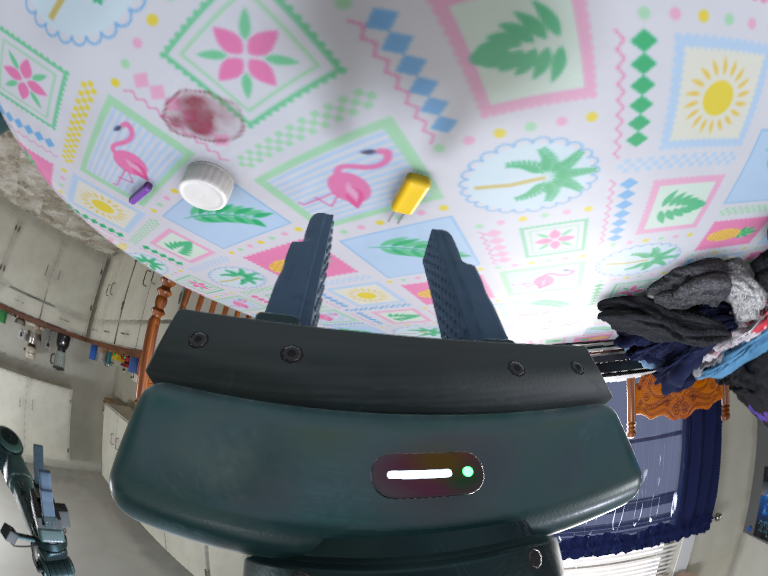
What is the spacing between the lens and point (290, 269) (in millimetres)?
102

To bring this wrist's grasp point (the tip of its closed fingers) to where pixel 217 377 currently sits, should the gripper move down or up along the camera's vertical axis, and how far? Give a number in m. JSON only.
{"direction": "down", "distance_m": 0.041}

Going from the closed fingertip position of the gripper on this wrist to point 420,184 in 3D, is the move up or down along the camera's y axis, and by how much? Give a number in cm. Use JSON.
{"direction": "up", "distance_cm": 4.4}

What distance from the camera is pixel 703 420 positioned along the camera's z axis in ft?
2.161

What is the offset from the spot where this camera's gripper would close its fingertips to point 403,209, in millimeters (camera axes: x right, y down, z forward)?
(16, -33, 72)

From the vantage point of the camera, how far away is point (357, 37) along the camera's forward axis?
0.108 m

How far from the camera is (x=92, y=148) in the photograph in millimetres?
153

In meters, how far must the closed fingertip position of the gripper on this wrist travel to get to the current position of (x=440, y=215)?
0.111

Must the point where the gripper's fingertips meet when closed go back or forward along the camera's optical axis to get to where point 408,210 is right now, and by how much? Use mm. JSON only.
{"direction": "forward", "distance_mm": 73}

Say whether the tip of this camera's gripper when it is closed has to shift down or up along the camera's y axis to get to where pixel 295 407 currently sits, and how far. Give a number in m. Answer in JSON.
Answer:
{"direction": "down", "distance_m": 0.046}

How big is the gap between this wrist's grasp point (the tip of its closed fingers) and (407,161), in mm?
71

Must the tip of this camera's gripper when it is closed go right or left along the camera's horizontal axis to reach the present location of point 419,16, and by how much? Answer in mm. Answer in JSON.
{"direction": "right", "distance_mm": 17}

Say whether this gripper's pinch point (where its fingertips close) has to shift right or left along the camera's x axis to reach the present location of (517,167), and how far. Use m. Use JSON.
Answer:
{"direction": "right", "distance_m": 0.090}

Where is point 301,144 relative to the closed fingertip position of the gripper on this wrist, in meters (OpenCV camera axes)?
(-0.051, -0.067, 0.027)

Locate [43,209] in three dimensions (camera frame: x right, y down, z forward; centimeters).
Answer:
(-288.2, -66.4, 139.0)

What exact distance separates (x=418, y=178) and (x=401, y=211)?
0.035 m

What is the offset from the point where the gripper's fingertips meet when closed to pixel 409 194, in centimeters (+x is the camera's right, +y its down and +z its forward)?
(1.9, -4.0, 5.4)

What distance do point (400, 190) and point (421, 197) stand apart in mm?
15

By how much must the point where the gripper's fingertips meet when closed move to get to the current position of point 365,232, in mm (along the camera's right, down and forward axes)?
(-15, -26, 129)

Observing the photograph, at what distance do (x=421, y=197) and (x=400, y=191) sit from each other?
15 mm
